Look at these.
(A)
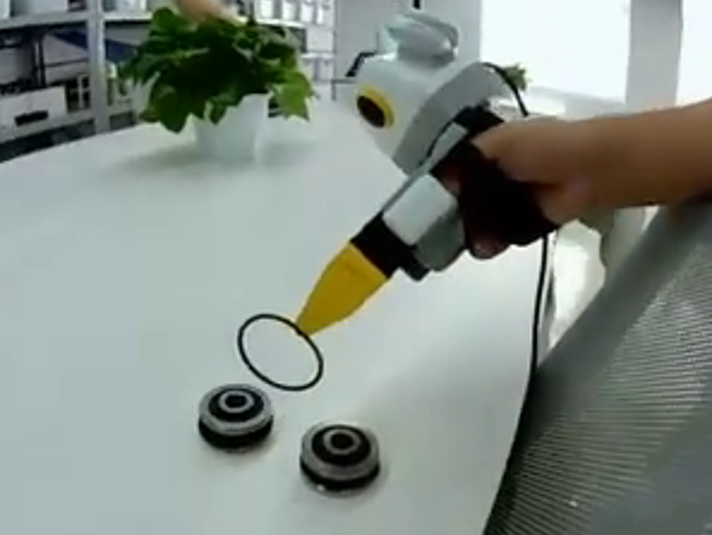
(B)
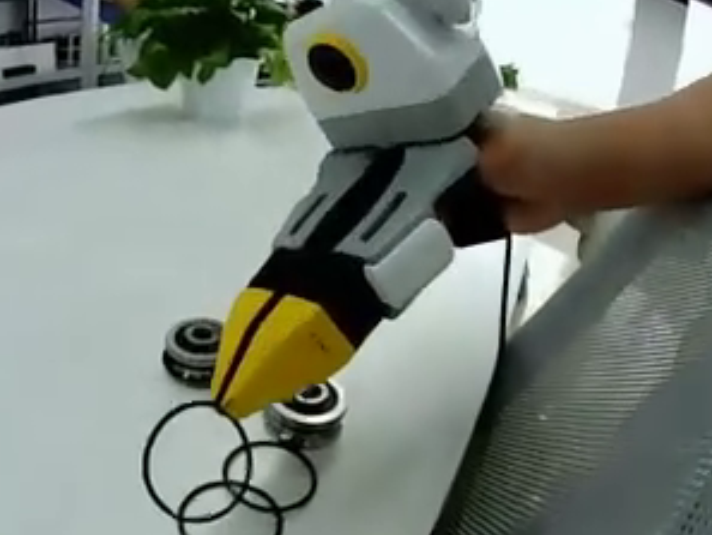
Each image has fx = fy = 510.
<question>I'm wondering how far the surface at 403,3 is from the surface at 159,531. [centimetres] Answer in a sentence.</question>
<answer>The distance is about 22.9 centimeters.</answer>
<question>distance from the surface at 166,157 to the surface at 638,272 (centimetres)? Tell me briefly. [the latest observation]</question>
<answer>Just about 58.2 centimeters.</answer>
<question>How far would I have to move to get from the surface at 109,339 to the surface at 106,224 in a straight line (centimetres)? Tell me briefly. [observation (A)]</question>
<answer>~28.8 centimeters</answer>
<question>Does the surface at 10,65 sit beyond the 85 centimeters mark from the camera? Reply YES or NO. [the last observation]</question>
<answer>YES.</answer>
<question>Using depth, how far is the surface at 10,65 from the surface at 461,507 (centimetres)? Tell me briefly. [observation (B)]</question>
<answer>Straight line: 275.8 centimeters.</answer>
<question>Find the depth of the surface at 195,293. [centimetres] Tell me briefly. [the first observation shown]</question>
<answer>Depth: 43.1 centimeters.</answer>
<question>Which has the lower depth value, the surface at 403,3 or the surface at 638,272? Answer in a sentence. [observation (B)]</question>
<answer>The surface at 403,3 is closest.</answer>
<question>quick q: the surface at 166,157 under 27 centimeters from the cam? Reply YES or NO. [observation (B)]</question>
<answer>NO.</answer>
